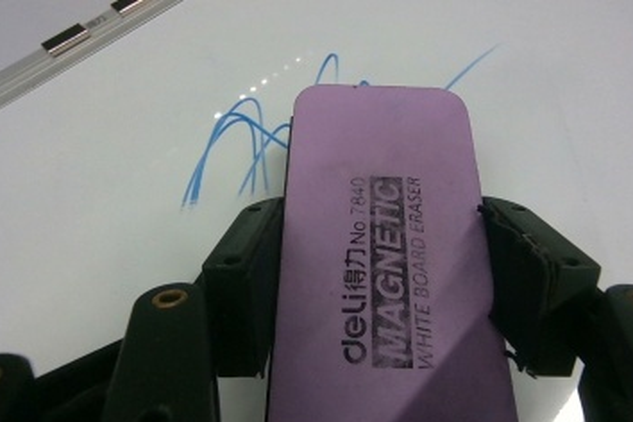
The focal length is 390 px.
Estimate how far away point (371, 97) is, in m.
0.101
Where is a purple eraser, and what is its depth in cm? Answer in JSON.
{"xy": [390, 362], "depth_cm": 7.4}
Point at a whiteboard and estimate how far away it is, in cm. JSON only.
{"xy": [590, 92], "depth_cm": 15.0}
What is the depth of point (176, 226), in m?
0.128
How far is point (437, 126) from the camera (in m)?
0.098
